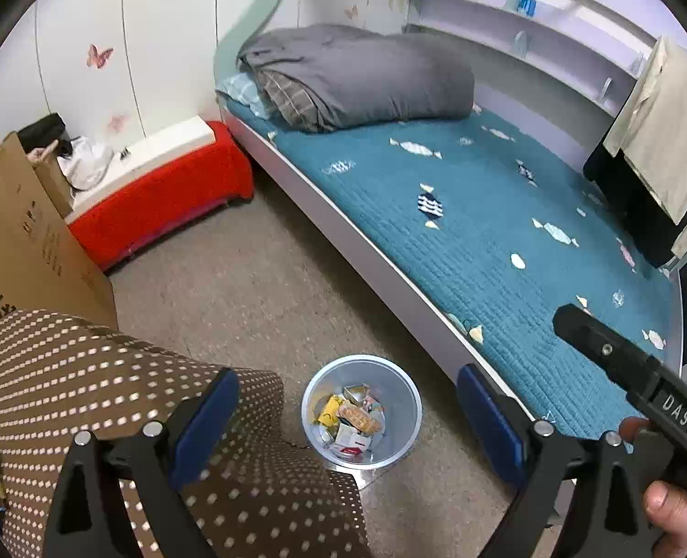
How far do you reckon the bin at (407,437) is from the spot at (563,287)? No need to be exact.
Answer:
0.50 m
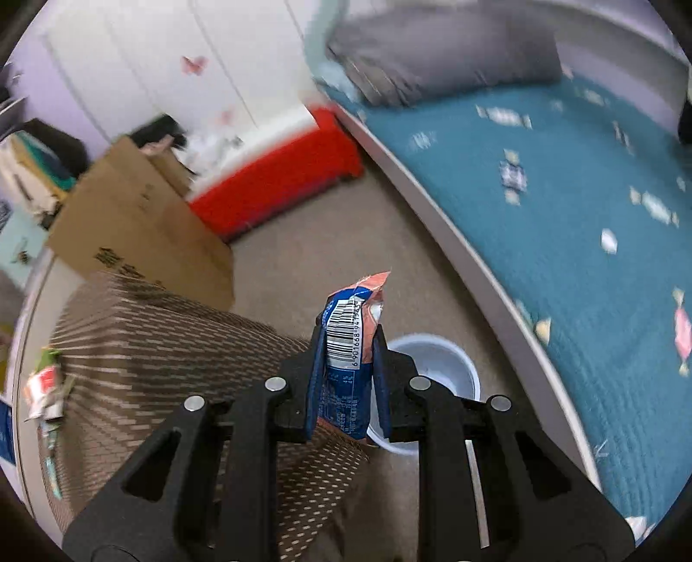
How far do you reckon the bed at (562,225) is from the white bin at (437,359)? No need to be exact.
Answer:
0.40 m
